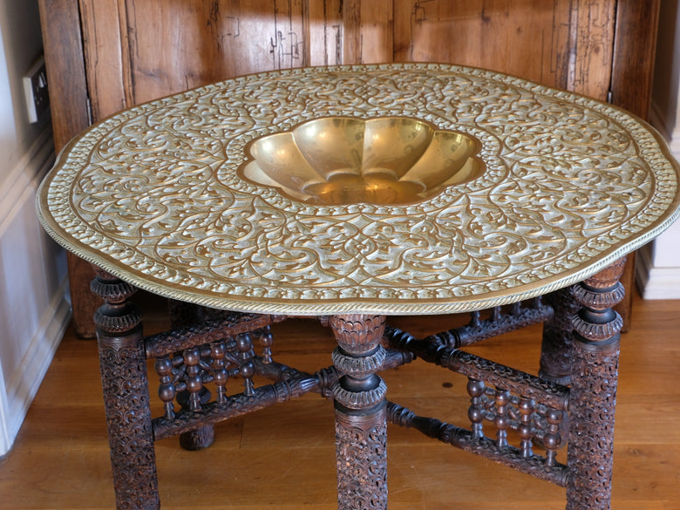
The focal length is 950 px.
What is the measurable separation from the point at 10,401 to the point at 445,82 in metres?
1.27

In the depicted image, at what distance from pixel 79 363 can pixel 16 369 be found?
231 millimetres

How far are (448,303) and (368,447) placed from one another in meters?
0.35

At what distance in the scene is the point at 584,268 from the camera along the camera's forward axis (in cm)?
143

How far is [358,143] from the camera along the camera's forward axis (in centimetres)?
201

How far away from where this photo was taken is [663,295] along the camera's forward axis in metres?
2.78

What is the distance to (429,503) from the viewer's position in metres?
2.03

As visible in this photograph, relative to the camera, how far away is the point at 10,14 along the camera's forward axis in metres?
2.46

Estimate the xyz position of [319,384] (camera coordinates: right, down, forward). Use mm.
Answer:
(-43, 274, 2007)

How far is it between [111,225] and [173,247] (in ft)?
0.48

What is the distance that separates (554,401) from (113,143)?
0.99 meters

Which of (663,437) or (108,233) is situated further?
(663,437)

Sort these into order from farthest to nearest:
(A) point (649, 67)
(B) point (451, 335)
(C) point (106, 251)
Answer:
1. (A) point (649, 67)
2. (B) point (451, 335)
3. (C) point (106, 251)

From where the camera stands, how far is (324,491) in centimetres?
208

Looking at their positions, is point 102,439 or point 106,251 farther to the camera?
point 102,439

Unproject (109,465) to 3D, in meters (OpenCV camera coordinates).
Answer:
(-0.52, 0.48, 2.17)

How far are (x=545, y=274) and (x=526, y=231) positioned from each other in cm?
13

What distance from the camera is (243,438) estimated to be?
2274 millimetres

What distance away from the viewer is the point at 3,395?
2.19m

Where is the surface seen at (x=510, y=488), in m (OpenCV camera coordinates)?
(0.37, 0.51, 2.07)

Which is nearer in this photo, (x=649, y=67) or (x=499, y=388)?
(x=499, y=388)

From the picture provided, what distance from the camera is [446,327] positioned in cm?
272

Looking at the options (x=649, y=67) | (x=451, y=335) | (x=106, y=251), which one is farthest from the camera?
(x=649, y=67)
